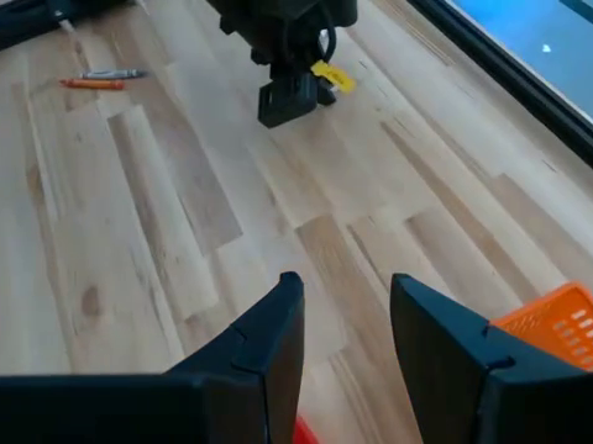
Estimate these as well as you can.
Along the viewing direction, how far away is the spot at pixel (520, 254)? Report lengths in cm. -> 33.4
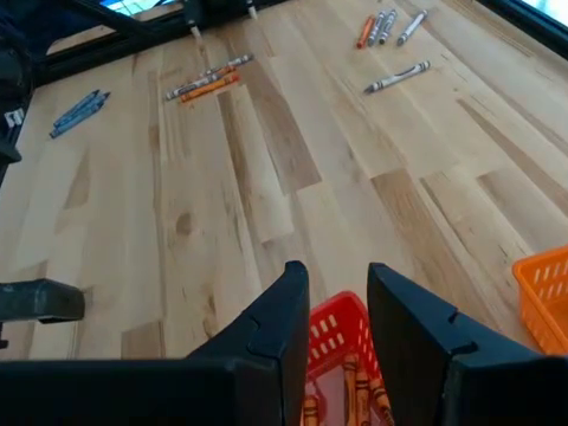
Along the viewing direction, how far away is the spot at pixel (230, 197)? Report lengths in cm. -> 41.9
